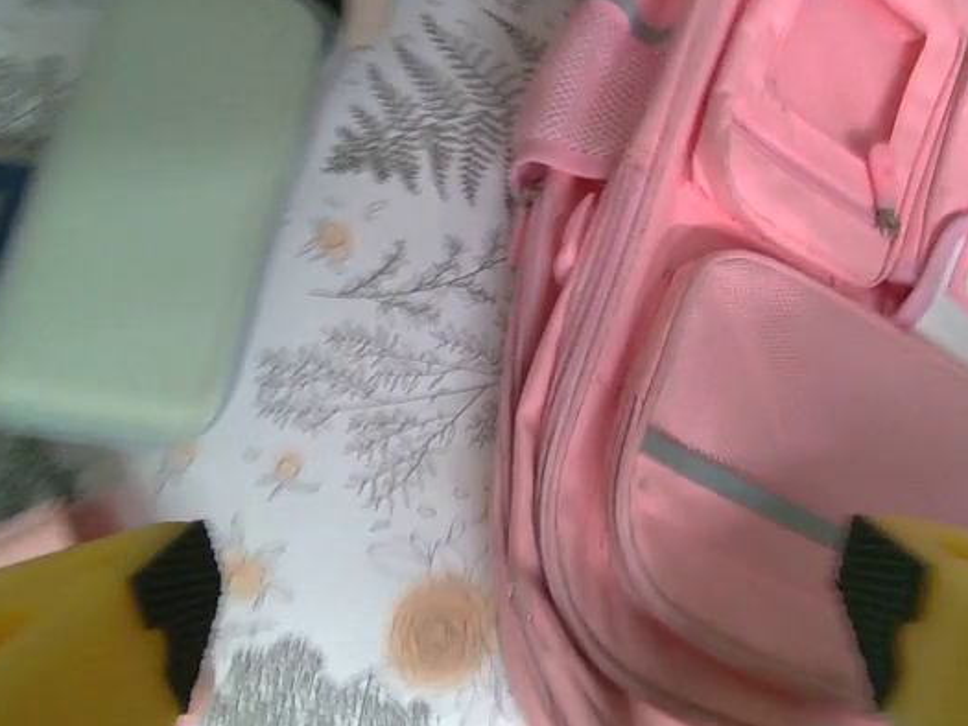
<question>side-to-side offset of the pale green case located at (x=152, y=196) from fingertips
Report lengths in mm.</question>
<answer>121 millimeters to the left, approximately.</answer>
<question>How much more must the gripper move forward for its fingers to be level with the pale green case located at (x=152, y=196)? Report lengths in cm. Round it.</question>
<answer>Estimated 15 centimeters.</answer>
